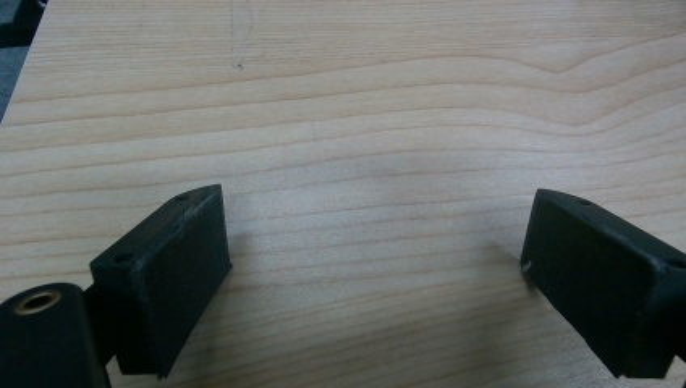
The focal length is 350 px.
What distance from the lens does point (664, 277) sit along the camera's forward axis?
0.190ft

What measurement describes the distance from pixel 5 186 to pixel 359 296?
0.397 feet

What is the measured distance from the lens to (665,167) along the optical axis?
12.0cm

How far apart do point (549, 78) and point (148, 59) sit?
0.16 m

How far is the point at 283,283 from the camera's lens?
103 mm

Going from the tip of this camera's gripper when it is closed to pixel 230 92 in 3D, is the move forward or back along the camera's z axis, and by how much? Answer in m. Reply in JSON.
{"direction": "forward", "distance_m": 0.018}

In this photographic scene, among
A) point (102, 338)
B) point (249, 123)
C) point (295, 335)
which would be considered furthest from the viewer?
point (249, 123)

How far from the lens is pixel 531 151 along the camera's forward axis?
0.12 metres

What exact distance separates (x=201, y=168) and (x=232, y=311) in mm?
49

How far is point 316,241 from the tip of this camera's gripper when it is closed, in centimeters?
2.0

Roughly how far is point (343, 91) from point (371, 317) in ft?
0.27

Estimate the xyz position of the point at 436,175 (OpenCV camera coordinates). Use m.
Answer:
(0.031, -0.006, 0.118)

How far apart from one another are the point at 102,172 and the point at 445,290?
11.7 cm

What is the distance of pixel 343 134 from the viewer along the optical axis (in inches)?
4.89

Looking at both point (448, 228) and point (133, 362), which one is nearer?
point (133, 362)

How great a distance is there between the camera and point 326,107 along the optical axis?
129 mm

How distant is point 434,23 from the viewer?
14.8 centimetres

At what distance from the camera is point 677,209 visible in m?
0.11

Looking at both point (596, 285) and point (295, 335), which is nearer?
point (596, 285)

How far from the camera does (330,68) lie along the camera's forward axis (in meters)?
0.14

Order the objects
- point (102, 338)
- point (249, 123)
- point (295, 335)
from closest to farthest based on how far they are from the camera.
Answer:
point (102, 338) < point (295, 335) < point (249, 123)

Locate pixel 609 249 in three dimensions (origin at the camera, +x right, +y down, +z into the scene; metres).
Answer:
(0.051, 0.011, 0.067)

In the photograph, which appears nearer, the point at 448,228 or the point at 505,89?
the point at 448,228

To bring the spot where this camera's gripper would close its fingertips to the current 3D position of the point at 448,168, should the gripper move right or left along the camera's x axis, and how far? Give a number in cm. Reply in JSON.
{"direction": "right", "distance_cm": 2.6}

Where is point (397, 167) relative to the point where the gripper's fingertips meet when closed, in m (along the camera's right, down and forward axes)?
(0.009, -0.017, 0.005)

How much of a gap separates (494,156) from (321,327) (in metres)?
0.08

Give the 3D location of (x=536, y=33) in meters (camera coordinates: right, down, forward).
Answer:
(0.081, -0.068, 0.147)
